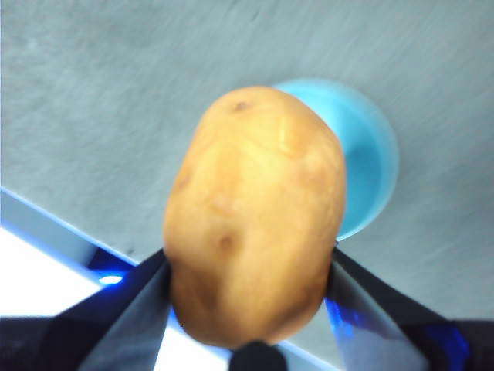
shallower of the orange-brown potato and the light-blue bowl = orange-brown potato
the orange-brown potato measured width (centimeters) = 5.3
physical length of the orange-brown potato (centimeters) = 8.0
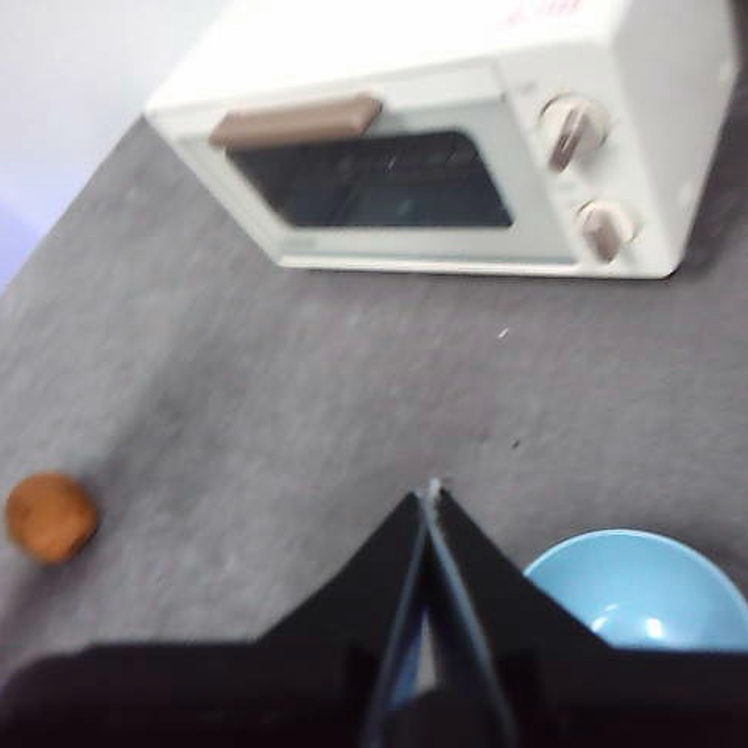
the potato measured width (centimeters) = 7.3
